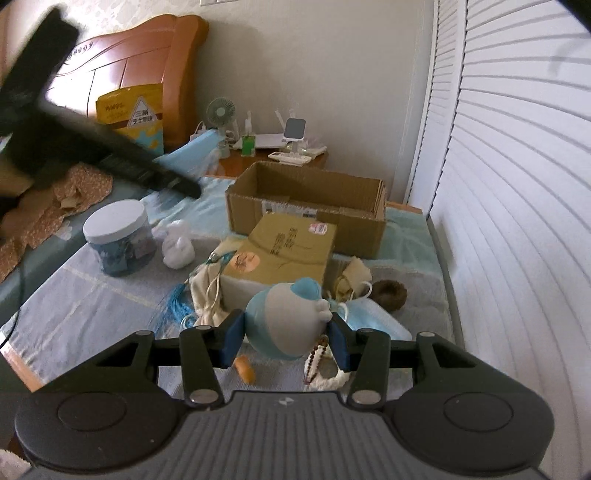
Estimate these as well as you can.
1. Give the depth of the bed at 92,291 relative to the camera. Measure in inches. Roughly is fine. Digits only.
12
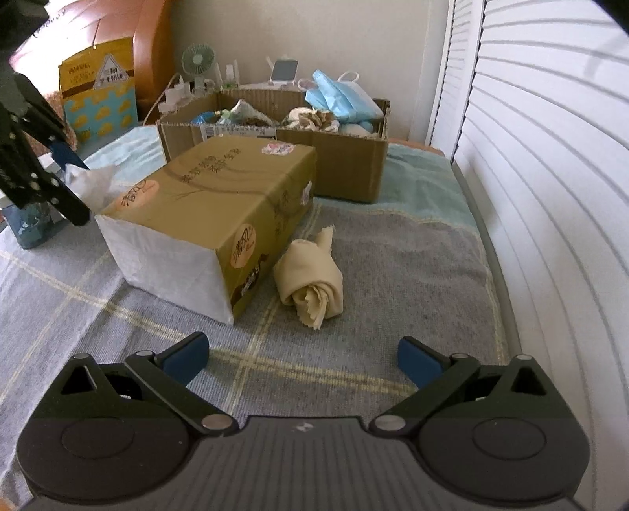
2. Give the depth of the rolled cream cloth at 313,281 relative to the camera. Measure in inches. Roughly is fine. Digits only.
6
